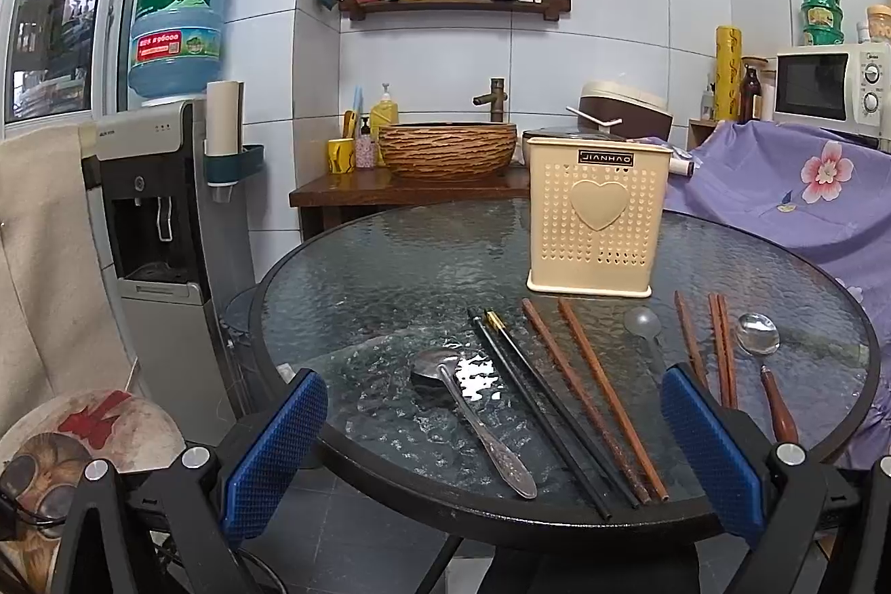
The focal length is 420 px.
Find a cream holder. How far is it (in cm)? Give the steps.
Pixel: (595, 214)
Opposite edges: (531, 213), (659, 221)
Size in pixels = √((659 − 531)² + (221 − 213)²) = 128 px
Real size ≈ 13.2 cm
Distance = focal length × real size / size in pixels = 420 × 13.2 / 128 = 43.3 cm
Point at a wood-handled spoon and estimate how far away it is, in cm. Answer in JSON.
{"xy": [764, 363], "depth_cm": 29.4}
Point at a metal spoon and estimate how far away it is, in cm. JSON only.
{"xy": [476, 414], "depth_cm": 24.5}
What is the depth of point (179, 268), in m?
0.781
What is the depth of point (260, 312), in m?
0.373
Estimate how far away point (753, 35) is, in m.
1.179
